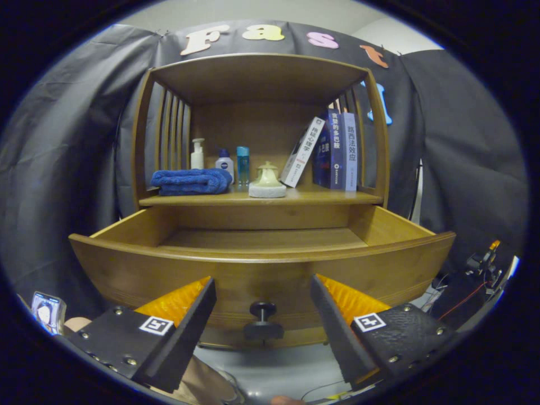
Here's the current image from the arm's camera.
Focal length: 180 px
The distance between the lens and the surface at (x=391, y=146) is 0.713 meters.
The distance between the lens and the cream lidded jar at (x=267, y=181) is 0.348 meters.
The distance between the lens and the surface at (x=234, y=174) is 0.644 meters.
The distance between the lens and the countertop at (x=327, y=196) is 0.380 meters.
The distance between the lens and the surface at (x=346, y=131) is 0.434 meters.
